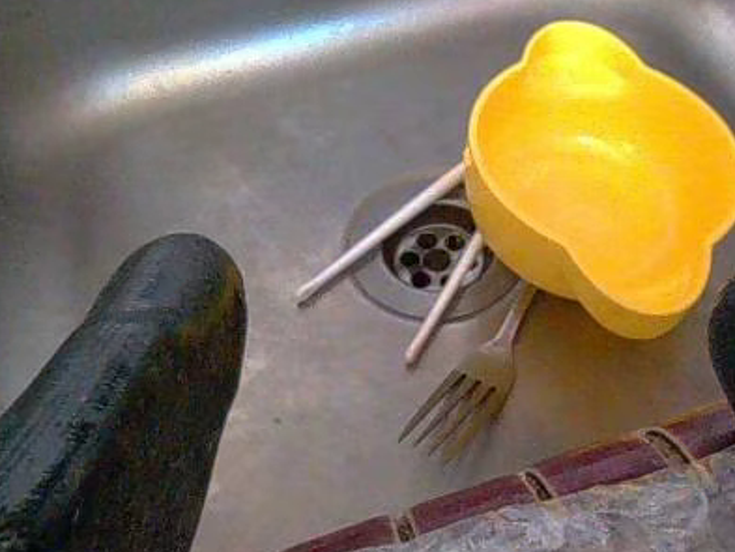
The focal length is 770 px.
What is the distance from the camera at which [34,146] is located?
1.132 feet

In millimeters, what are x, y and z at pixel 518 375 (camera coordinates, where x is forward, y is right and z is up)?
(290, 59, -39)

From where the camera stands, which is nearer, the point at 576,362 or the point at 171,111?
the point at 576,362

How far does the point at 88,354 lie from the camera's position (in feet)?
0.242

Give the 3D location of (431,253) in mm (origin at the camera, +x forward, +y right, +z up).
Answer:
(327, 28, 10)

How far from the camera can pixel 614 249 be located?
0.261 metres

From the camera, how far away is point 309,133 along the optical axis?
361 mm

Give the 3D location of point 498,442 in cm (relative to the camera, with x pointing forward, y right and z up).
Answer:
(27.6, 4.9, -6.2)

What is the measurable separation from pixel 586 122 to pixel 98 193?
216mm

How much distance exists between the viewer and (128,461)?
7.0 cm

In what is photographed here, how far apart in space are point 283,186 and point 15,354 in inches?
5.06

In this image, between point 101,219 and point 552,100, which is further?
point 101,219

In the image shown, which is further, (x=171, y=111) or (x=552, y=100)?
(x=171, y=111)

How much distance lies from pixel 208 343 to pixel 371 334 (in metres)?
0.221

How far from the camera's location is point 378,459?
0.913 ft

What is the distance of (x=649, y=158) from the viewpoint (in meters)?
0.288

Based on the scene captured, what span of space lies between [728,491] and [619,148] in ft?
0.742

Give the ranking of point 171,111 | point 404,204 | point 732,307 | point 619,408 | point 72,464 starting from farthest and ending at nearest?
point 171,111 → point 404,204 → point 619,408 → point 732,307 → point 72,464

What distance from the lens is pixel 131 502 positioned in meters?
0.072

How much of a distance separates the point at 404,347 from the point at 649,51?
20.2 cm

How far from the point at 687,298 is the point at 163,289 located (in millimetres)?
196

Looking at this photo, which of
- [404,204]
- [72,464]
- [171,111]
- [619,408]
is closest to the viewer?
[72,464]

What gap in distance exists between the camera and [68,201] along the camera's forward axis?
341mm
